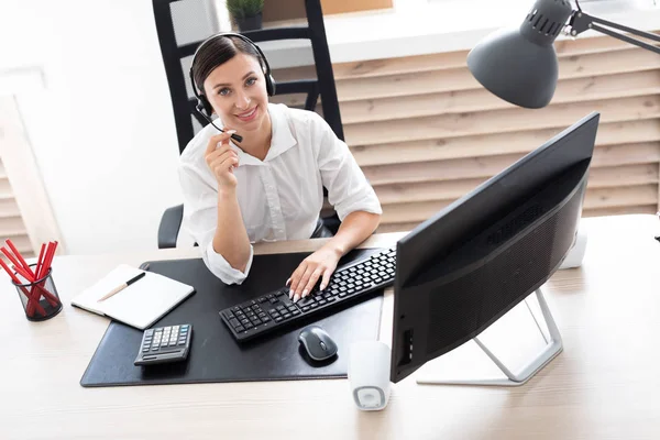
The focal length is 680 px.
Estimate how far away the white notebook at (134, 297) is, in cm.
146.3
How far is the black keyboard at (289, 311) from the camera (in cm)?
135.5
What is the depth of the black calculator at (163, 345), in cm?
127.4
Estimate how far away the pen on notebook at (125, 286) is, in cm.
149.8
